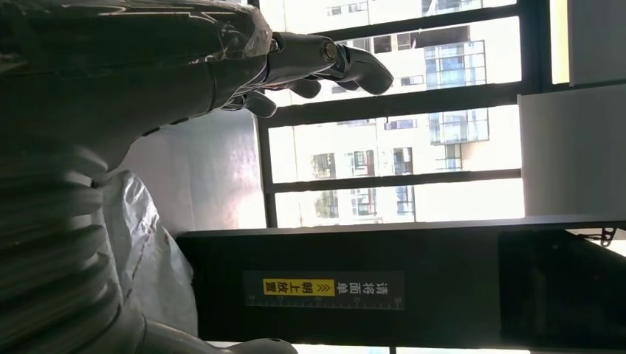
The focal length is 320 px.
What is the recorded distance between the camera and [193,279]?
424 mm
